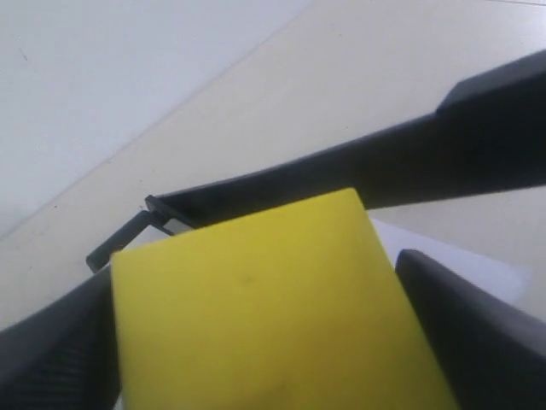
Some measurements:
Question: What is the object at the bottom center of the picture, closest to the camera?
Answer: It is a yellow block with flat faces and straight edges.

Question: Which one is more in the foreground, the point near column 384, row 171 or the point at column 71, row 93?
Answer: the point near column 384, row 171

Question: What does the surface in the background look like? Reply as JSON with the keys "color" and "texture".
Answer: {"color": "pale beige", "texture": "smooth and plain"}

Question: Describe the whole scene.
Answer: A yellow block fills much of the lower part of the view, with dark, blurry shapes on either side of it that look like gripper fingers. Behind it, a long black object reaches in from the right, near something white and flat. The background is a plain pale beige surface with a lighter grayish area at the upper left.

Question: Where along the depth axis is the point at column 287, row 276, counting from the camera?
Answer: 9.2 cm

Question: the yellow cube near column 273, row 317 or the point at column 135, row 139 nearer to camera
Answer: the yellow cube near column 273, row 317

